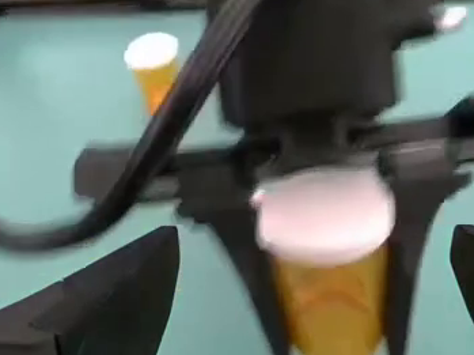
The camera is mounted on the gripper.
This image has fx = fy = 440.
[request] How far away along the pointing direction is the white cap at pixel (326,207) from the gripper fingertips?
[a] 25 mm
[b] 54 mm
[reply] [a]
